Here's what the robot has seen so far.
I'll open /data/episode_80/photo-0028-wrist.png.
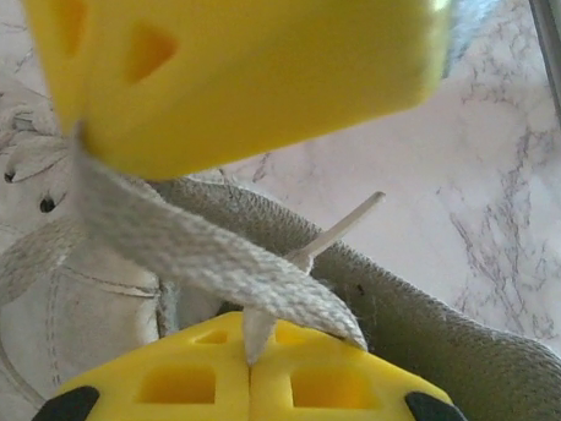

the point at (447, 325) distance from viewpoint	11.7 centimetres
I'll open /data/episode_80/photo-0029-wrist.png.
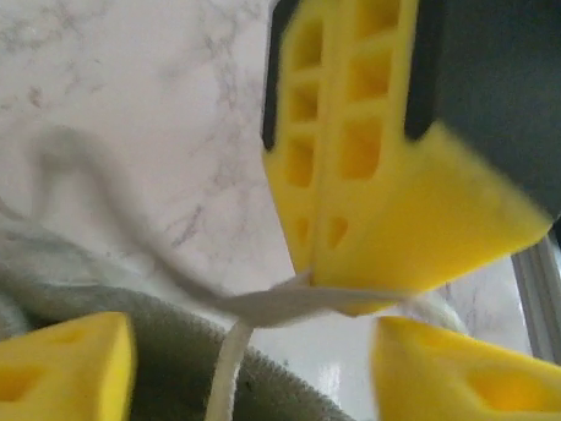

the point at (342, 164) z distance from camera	8.8 centimetres
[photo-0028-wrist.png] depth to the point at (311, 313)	7.0 centimetres
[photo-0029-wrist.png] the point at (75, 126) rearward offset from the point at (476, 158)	16.8 centimetres
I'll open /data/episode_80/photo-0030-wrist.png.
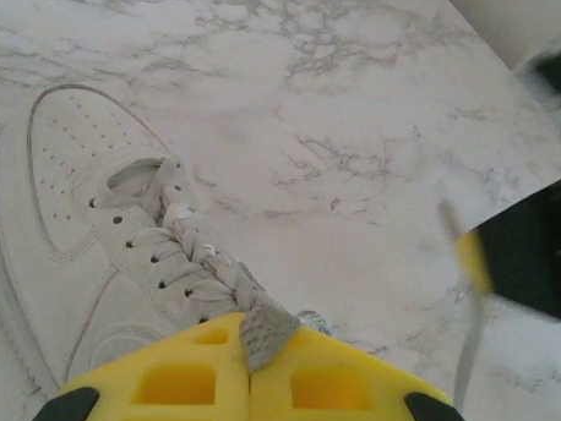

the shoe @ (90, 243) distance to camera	19.3 centimetres
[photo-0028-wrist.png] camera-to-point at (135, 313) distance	8.9 centimetres
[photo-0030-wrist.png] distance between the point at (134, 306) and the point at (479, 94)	51.2 centimetres
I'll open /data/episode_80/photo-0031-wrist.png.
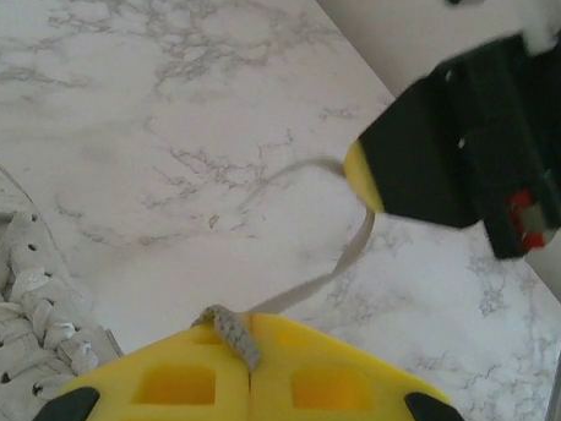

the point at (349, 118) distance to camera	55.1 centimetres
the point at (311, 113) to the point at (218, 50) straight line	11.7 centimetres
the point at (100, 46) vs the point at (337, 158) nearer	The point at (100, 46)
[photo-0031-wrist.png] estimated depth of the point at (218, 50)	46.2 centimetres
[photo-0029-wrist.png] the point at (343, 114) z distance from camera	8.8 centimetres
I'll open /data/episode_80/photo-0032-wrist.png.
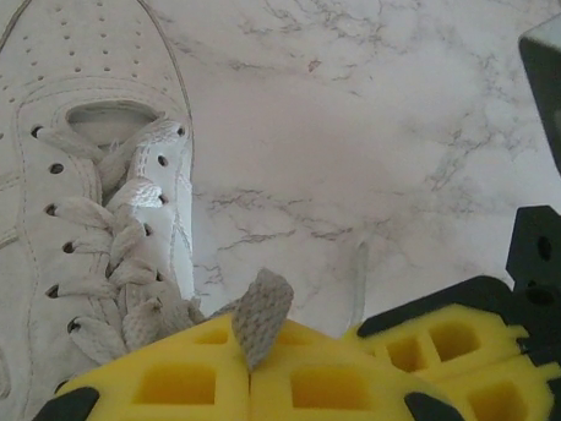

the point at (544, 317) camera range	11.6 centimetres
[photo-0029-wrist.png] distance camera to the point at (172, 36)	31.9 centimetres
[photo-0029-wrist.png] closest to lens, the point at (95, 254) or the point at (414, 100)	The point at (414, 100)
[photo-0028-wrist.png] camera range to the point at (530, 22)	44.8 centimetres
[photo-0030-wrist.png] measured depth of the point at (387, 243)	36.4 centimetres
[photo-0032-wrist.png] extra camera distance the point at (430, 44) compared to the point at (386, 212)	8.4 centimetres
